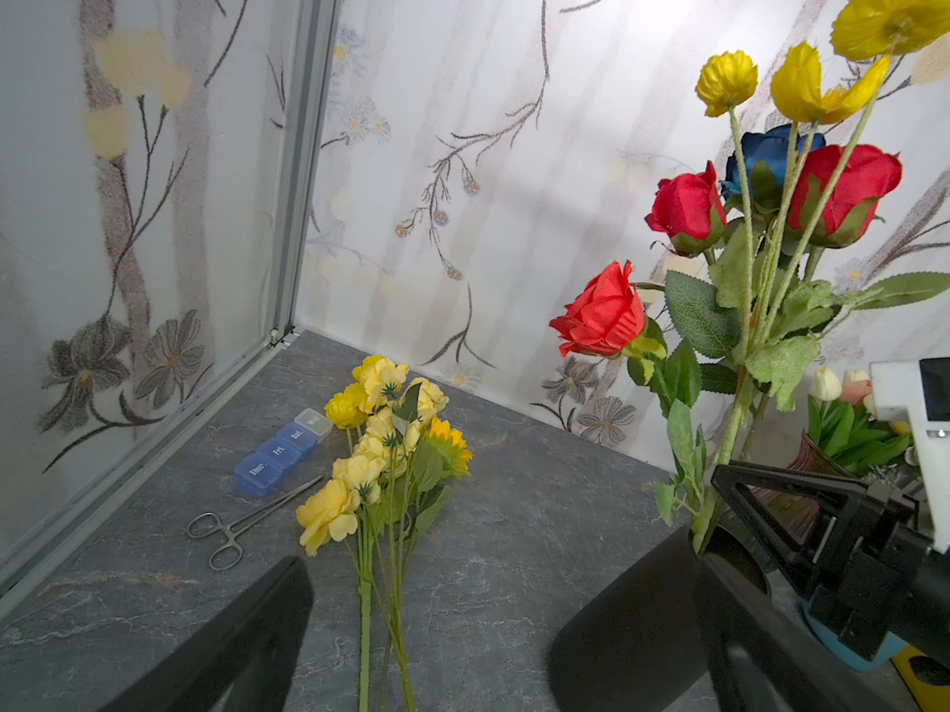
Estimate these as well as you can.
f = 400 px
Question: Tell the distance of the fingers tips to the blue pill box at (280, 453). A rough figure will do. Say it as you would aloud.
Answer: Forty-two centimetres

